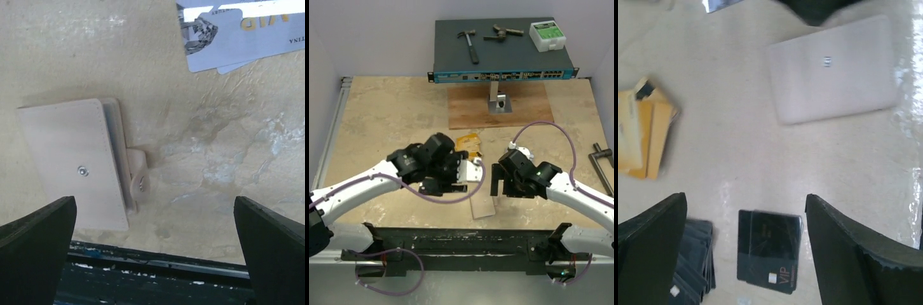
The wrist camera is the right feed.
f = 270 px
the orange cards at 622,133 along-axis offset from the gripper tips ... 138 millimeters
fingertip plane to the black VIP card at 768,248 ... 42 millimeters
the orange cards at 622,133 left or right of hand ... left
